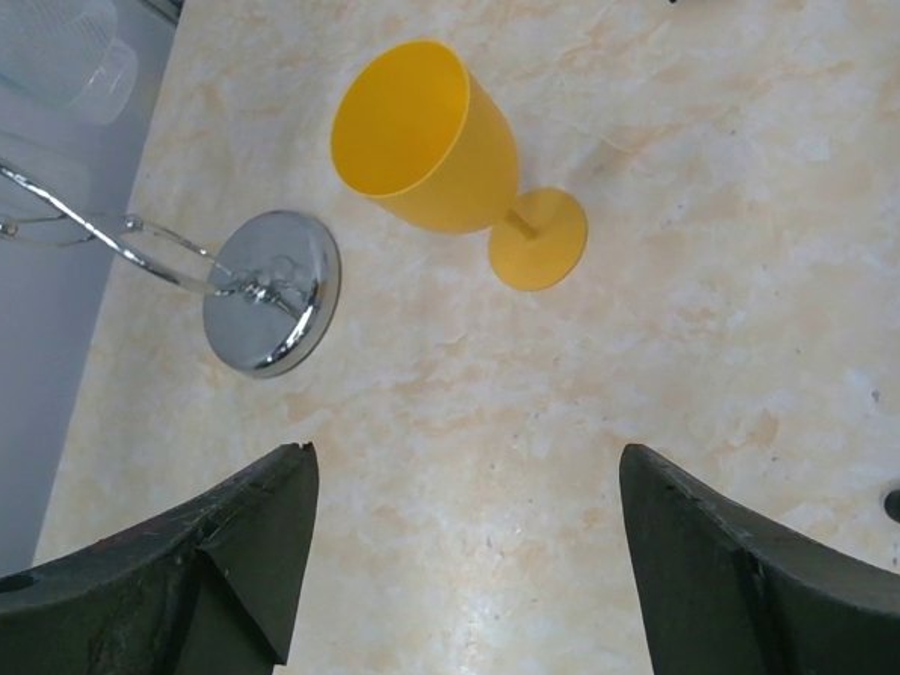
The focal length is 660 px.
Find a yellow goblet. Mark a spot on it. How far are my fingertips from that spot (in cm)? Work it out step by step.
Where the fingertips would meet: pixel (463, 457), depth ≈ 14.9 cm
Yellow goblet: pixel (420, 142), depth ≈ 36.5 cm
Forward = object depth - fingertip depth = 36.5 - 14.9 = 21.6 cm
Right of the fingertips ≈ -3.0 cm
Down from the fingertips ≈ -14.6 cm
Total distance = √(forward² + right² + down²) = √(21.6² + (-3.0)² + (-14.6)²) = 26.2 cm
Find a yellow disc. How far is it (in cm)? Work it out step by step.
Position in the image: (530, 260)
Edge pixels: (504, 281), (573, 199)
Apparent size = √((573 - 504)² + (281 - 199)²) = 107 px
Actual size ≈ 7.3 cm
Depth = focal length × actual size / apparent size = 660 × 7.3 / 107 = 45.0 cm
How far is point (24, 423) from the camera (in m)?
0.709
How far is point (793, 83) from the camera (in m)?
0.392
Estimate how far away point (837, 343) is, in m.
0.352
